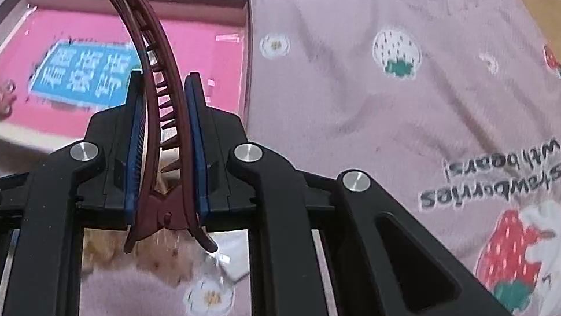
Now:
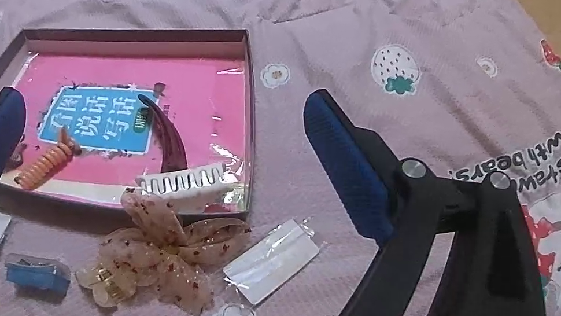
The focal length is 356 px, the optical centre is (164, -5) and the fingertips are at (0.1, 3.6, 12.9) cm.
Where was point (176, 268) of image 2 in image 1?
[157, 233]
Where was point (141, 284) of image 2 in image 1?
[119, 247]
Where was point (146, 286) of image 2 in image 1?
[124, 250]
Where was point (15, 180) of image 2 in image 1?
[2, 132]
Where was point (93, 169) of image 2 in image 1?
[82, 125]
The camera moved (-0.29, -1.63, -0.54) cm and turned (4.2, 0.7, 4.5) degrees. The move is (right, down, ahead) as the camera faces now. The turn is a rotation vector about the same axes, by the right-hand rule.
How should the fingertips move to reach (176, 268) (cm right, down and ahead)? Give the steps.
Match in image 1: (157, 233)
Lens distortion: too large to triangulate
Depth ≈ 19.5 cm
Right of the camera ≈ 0.9 cm
Down from the camera ≈ 19.0 cm
Offset = (right, down, depth) − fingertips = (0.9, 19.0, 19.5) − (0.1, 3.6, 12.9) = (0.8, 15.4, 6.6) cm
Between the fingers? no
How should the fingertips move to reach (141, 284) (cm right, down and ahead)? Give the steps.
Match in image 1: (119, 247)
Lens distortion: too large to triangulate
Depth ≈ 18.7 cm
Right of the camera ≈ -1.6 cm
Down from the camera ≈ 20.1 cm
Offset = (right, down, depth) − fingertips = (-1.6, 20.1, 18.7) − (0.1, 3.6, 12.9) = (-1.7, 16.5, 5.8) cm
Between the fingers? no
